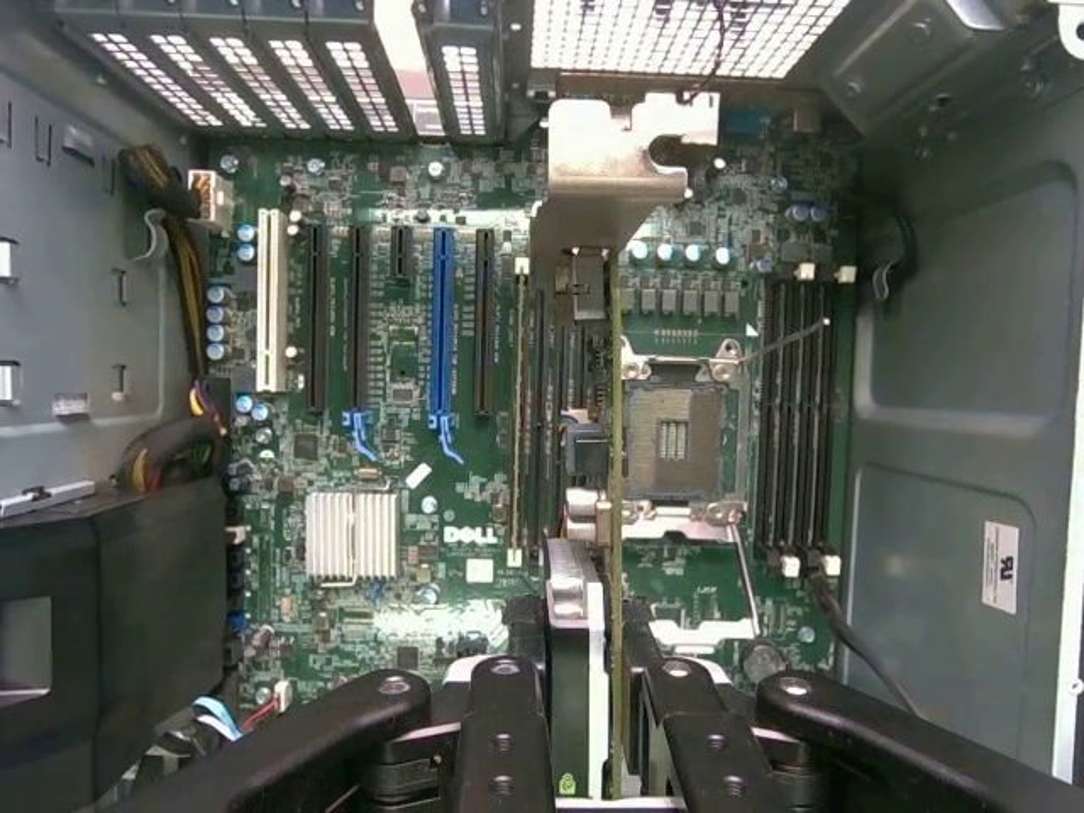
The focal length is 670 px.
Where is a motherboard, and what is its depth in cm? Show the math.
Position in the image: (397, 363)
Opposite edges: (232, 424), (843, 395)
Size in pixels = √((843 − 232)² + (424 − 395)²) = 612 px
True size ≈ 30.3 cm
Depth = focal length × true size / size in pixels = 670 × 30.3 / 612 = 33.2 cm
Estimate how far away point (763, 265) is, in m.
0.330
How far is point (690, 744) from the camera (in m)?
0.084
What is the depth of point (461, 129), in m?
0.307
